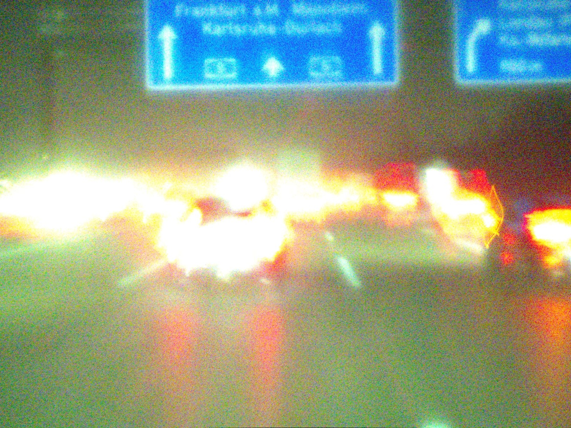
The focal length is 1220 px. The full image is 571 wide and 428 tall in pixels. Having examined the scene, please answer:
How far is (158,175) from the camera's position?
1735 inches

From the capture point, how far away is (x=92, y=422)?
8.06 metres

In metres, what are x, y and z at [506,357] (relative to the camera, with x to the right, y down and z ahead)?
(2.02, 1.31, 11.17)

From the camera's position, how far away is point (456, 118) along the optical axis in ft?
144

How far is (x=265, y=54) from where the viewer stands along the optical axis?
1720 inches

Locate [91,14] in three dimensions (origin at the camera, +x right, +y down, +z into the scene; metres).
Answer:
(-6.88, -7.02, 43.36)

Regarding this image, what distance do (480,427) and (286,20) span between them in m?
36.8

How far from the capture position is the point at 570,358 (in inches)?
445

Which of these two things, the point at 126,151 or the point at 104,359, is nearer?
the point at 104,359

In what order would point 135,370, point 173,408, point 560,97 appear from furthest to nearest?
point 560,97
point 135,370
point 173,408

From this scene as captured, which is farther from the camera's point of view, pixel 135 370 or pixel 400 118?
pixel 400 118

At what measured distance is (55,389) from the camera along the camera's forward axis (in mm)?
9202

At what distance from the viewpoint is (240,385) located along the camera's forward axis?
9.38 metres

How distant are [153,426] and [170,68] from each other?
36.6m

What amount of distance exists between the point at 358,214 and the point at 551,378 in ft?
112

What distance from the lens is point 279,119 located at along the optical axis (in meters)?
43.9

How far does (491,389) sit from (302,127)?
3482 cm

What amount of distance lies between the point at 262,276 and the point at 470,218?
1127 inches

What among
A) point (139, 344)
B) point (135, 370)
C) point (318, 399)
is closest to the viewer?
point (318, 399)

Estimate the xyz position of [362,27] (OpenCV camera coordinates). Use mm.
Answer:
(2731, -6636, 43628)

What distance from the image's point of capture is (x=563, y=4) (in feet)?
142

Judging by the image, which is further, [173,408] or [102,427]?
[173,408]

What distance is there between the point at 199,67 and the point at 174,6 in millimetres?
2314
